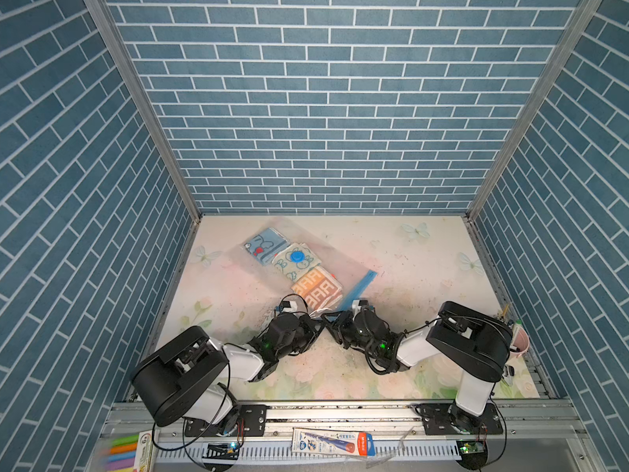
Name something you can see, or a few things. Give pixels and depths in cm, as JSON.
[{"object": "red blue toothbrush package", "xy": [320, 441], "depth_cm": 71.4}]
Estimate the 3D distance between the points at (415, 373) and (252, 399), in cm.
46.6
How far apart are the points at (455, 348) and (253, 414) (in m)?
0.557
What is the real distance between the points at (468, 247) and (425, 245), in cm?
17.0
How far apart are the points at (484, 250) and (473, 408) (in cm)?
73.1
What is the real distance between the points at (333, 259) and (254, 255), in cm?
29.2
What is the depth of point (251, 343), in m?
0.681
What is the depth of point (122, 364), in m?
0.807
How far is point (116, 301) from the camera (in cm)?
78.8
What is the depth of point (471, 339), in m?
0.520
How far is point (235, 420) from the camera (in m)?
0.670
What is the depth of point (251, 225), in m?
1.220
